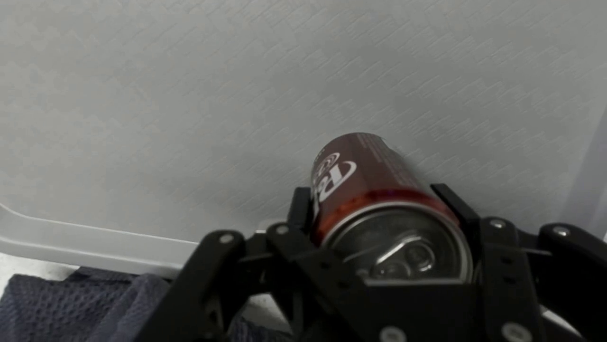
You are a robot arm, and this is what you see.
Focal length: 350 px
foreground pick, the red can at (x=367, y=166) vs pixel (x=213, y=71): The red can at (x=367, y=166).
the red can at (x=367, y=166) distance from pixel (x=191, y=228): 139 millimeters.
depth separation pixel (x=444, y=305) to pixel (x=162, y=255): 144 millimeters.
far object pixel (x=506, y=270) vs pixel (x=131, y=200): Pixel (x=131, y=200).
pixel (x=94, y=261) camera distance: 225 millimeters.
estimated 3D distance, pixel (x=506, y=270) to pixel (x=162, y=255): 205 millimeters.
